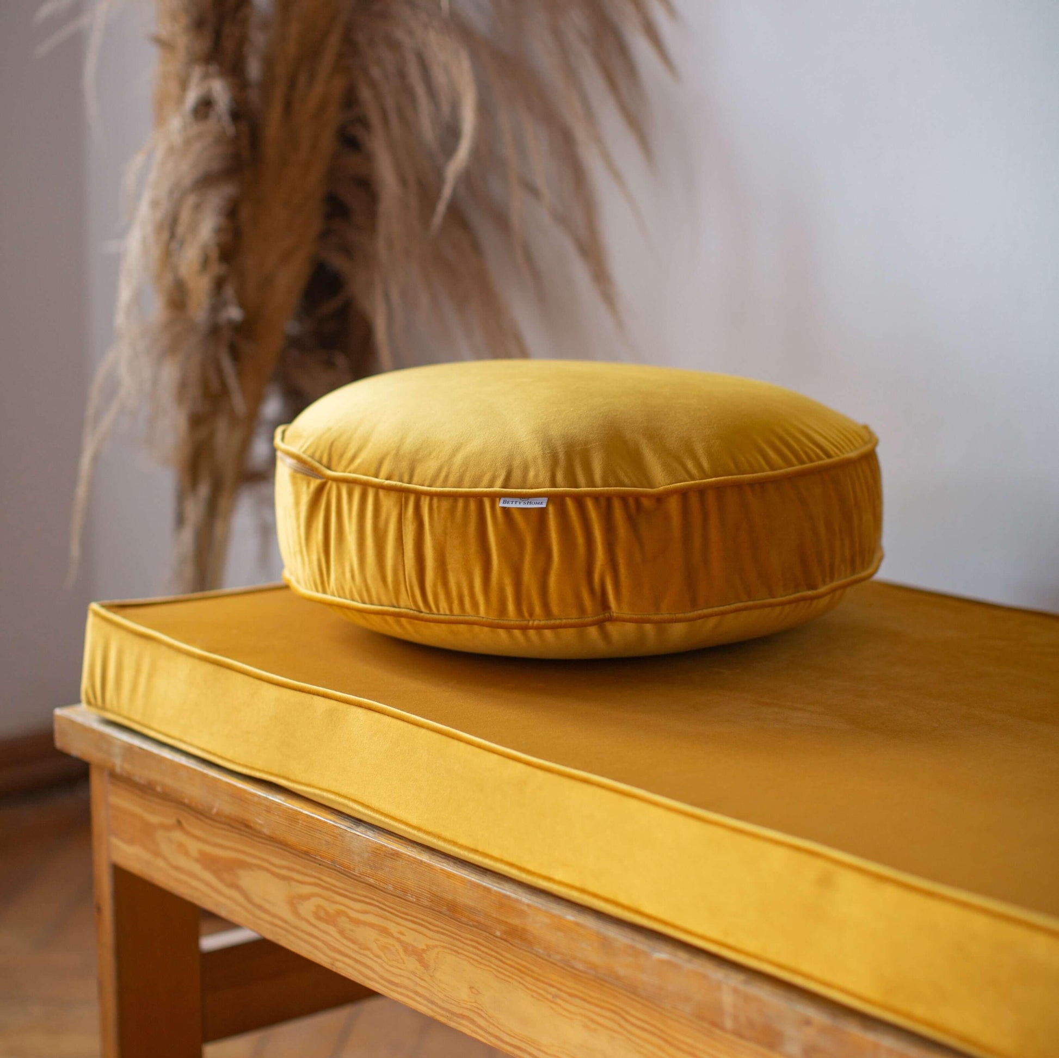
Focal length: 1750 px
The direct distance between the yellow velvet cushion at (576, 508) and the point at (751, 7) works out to 0.70 m.
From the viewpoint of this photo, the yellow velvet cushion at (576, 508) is 1.13 m away.
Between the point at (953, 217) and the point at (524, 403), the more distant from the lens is the point at (953, 217).
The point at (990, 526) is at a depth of 1.50 m.
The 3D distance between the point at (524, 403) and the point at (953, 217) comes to 0.51 m.
